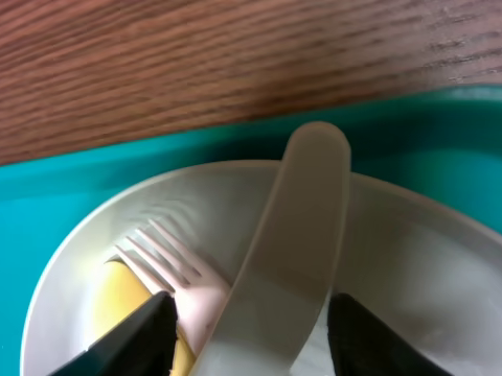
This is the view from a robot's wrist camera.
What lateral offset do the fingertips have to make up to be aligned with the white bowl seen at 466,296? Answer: 2 inches right.
